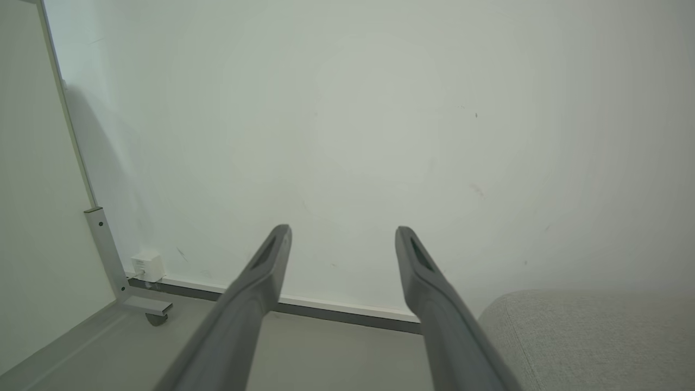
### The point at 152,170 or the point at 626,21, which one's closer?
the point at 626,21

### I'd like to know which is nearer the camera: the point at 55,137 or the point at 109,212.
the point at 55,137

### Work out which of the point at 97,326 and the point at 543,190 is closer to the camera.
the point at 543,190

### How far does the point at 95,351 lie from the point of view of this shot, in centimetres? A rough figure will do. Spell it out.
seventy-two centimetres

